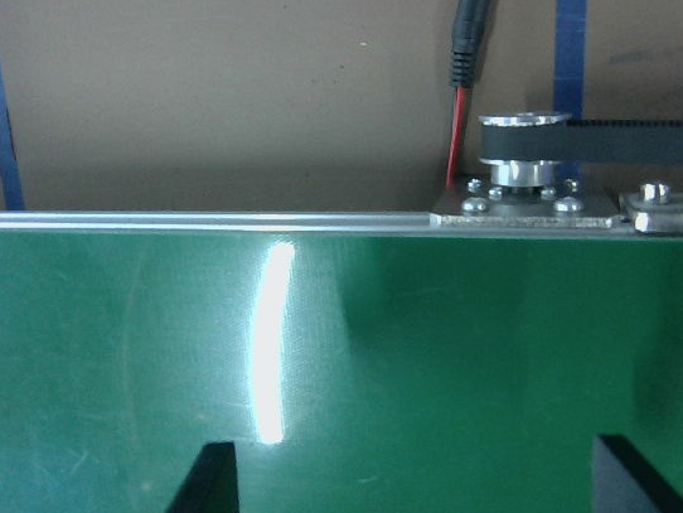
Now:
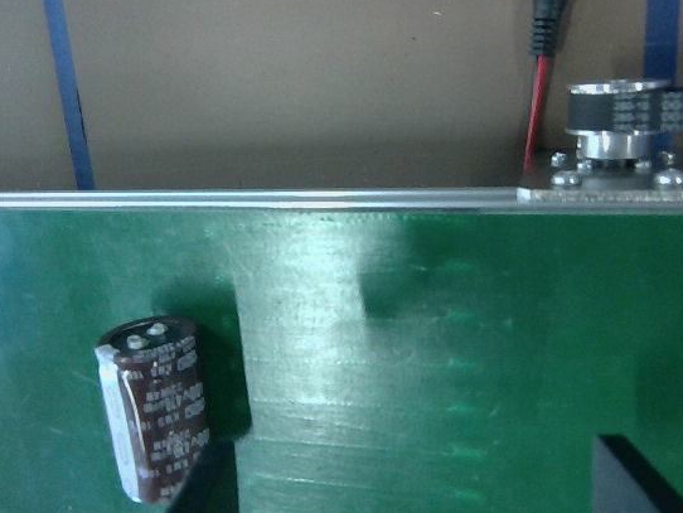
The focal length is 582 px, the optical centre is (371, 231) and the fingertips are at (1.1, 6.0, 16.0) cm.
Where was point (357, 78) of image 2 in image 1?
[288, 103]
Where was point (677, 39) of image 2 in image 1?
[583, 75]
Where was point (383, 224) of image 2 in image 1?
[326, 246]
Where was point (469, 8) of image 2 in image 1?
[393, 40]
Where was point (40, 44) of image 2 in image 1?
out of view
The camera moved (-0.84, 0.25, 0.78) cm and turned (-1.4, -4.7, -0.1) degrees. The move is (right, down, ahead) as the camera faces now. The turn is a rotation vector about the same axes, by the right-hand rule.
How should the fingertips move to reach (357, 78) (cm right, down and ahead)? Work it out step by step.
Same point in image 1: (288, 103)
Lens distortion: small
Without the rotation = (288, 103) rotated by (1.4, 4.7, 0.1) degrees = (336, 89)
Parallax in x = 336 − 357 = -21 px
Pixels from centre = 336 − 371 = -35 px
Depth = (focal length × move right − pixels from centre × move ahead) / parallax = (582 × (-0.84) − (-35) × 0.78) / (-21) = (-488.88 − (-27.3)) / (-21) = -461.58 / (-21) = 22.0 cm
Right of the camera = (x − centre x) × depth / focal length = (357 − 371) × 22.0 / 582 = -0.5 cm
Down from the camera = (y − centre y) × depth / focal length = (78 − 231) × 22.0 / 582 = -5.8 cm
Offset = (right, down, depth) − fingertips = (-0.5, -5.8, 22.0) − (1.1, 6.0, 16.0) = (-1.6, -11.8, 6.0) cm
If I closed now, would that point be between the fingertips? no
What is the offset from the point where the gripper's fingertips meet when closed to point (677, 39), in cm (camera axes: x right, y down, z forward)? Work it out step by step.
Same point in image 1: (583, 75)
Lens distortion: small
Without the rotation = (583, 75) rotated by (1.4, 4.7, 0.1) degrees = (641, 54)
Parallax in x = 641 − 677 = -36 px
Pixels from centre = 641 − 371 = 270 px
Depth = (focal length × move right − pixels from centre × move ahead) / parallax = (582 × (-0.84) − 270 × 0.78) / (-36) = (-488.88 − 210.6) / (-36) = -699.48 / (-36) = 19.4 cm
Right of the camera = (x − centre x) × depth / focal length = (677 − 371) × 19.4 / 582 = 10.2 cm
Down from the camera = (y − centre y) × depth / focal length = (39 − 231) × 19.4 / 582 = -6.4 cm
Offset = (right, down, depth) − fingertips = (10.2, -6.4, 19.4) − (1.1, 6.0, 16.0) = (9.1, -12.4, 3.4) cm
If I closed now, would that point be between the fingertips? no
